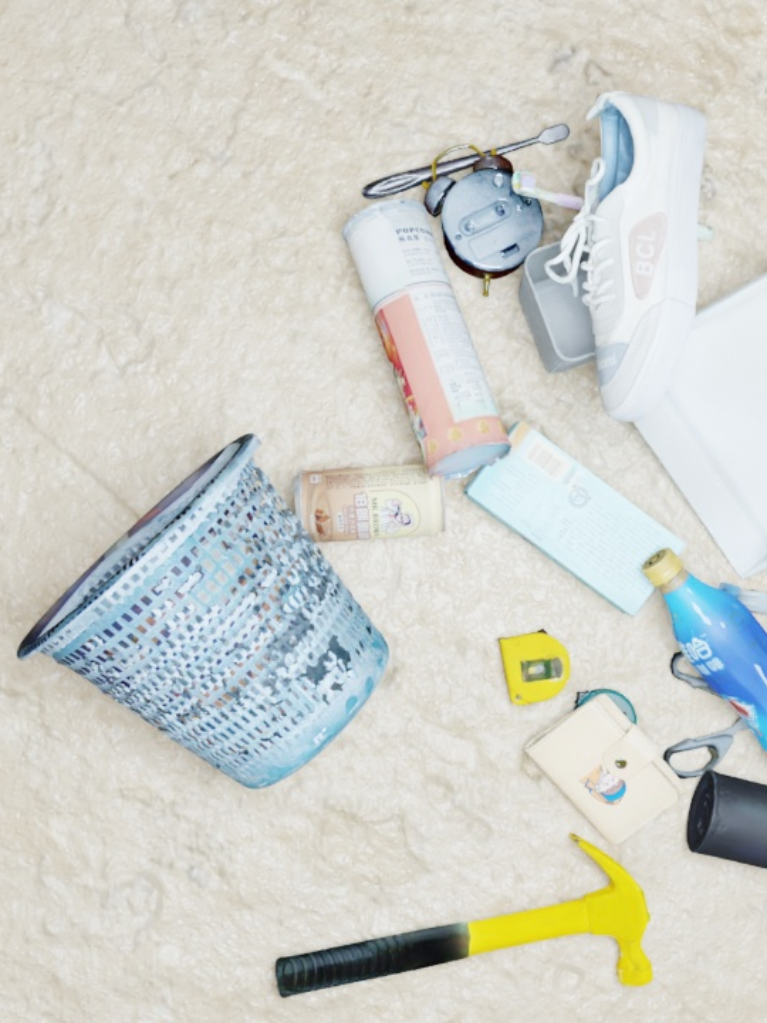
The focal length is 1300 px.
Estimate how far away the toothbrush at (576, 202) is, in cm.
107.0
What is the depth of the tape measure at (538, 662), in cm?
106.9
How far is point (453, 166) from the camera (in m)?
1.077
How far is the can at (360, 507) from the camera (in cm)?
103.9
